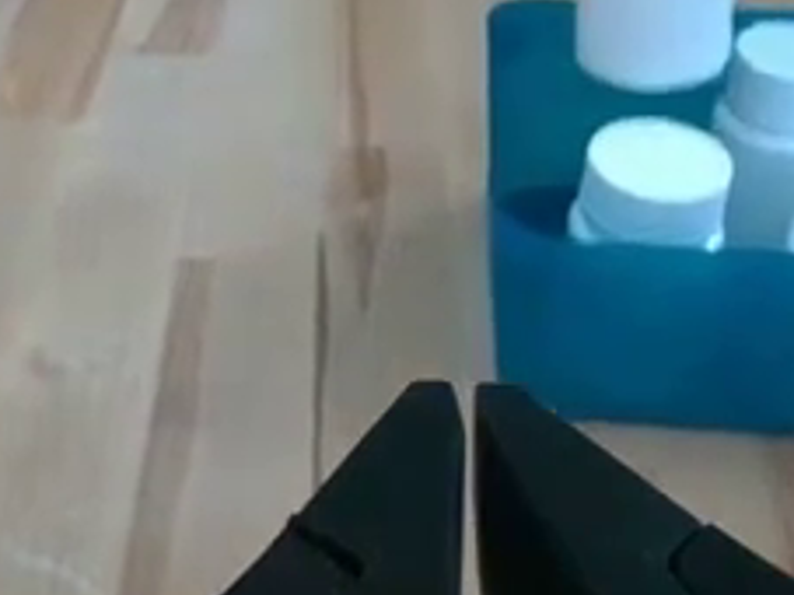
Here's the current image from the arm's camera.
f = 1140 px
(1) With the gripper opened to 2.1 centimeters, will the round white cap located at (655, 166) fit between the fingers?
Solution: nope
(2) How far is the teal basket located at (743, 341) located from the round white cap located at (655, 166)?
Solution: Roughly 4.9 centimeters in a straight line.
